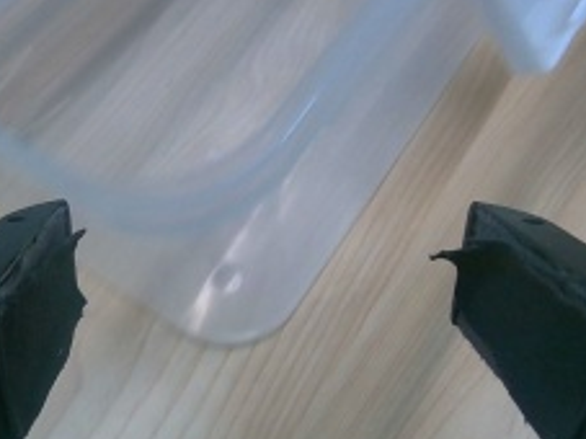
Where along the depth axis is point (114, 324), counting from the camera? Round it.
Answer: Looks like 0.21 m.
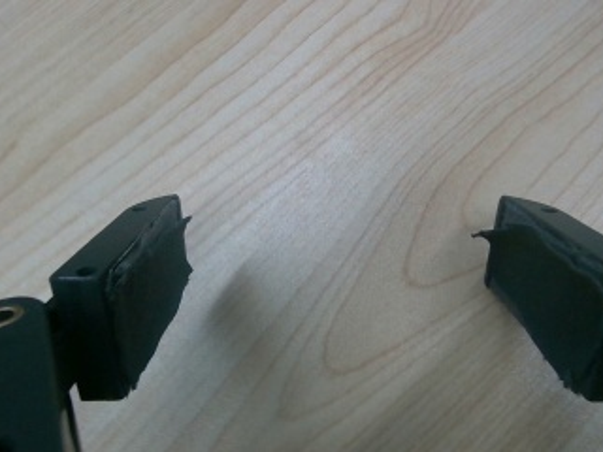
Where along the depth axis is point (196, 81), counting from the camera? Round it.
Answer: Looks like 0.14 m.
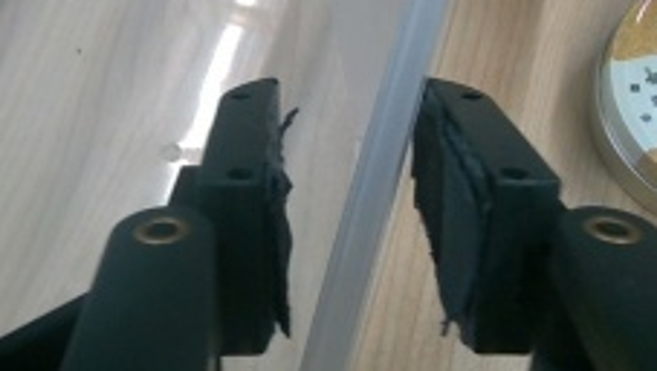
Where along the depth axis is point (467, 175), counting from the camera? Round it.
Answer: Looks like 0.09 m.
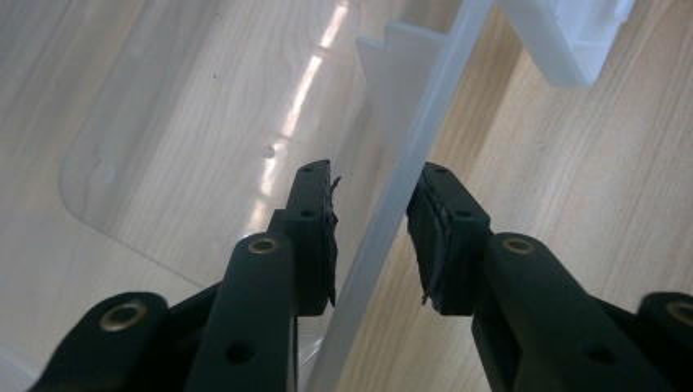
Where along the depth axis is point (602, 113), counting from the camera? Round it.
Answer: Looks like 0.15 m.
